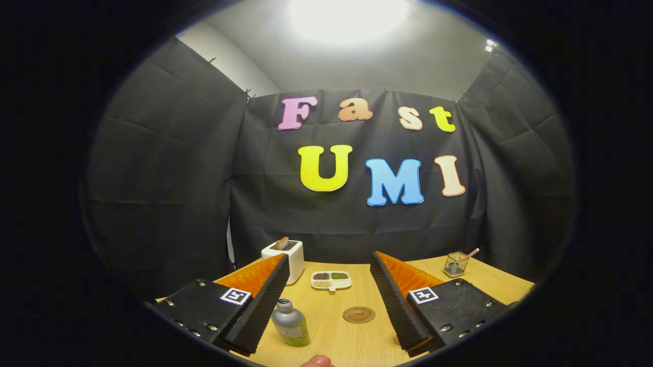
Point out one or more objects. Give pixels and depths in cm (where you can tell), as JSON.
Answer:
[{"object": "light wooden tabletop", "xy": [352, 337]}, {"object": "round brown coaster", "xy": [358, 314], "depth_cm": 34.1}, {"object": "uncapped grey bottle", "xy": [290, 322]}]

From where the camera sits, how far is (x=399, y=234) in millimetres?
836

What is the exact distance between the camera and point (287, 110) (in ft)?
3.435

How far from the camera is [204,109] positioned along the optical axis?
688mm

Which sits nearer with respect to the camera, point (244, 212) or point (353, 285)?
point (353, 285)

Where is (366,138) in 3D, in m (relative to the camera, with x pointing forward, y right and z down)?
(0.958, 0.211, -0.362)

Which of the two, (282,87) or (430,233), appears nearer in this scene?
(430,233)

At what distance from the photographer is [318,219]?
88.5 cm

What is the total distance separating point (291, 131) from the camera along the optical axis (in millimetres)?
1000

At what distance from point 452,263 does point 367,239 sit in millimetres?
472

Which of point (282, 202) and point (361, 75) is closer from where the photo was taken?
point (282, 202)

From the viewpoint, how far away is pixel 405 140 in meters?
0.935

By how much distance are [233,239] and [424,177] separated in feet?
4.198

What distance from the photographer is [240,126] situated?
1036mm

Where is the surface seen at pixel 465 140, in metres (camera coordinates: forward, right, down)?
(0.877, 0.971, -0.413)

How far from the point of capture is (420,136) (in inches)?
36.65

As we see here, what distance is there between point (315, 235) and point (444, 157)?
965 millimetres

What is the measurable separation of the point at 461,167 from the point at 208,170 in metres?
1.597
